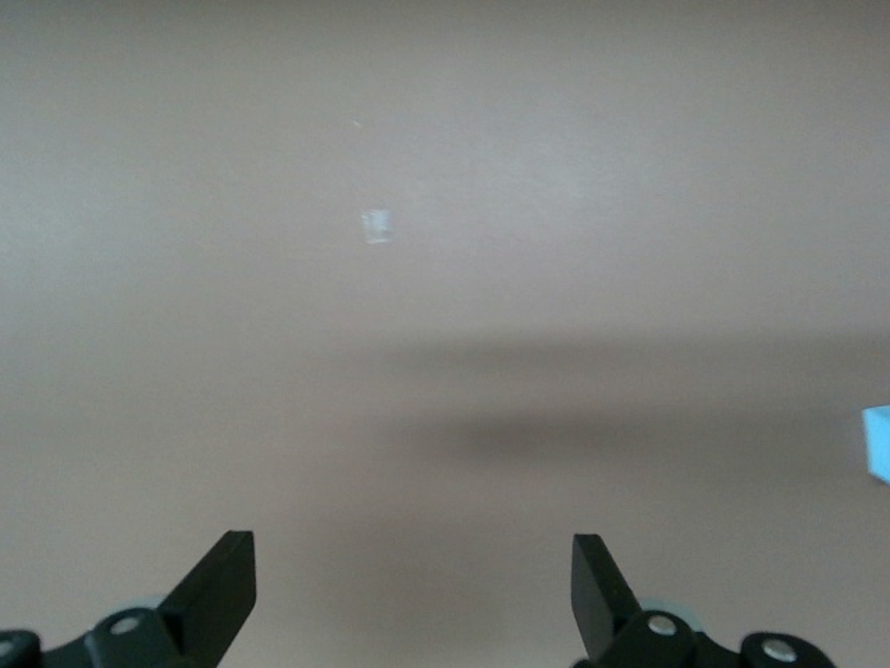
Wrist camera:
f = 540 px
Is the small pale scrap at (376, 219) positioned less than 0.2 metres from the arm's fingertips? Write 1 for yes and 0 for no. 0
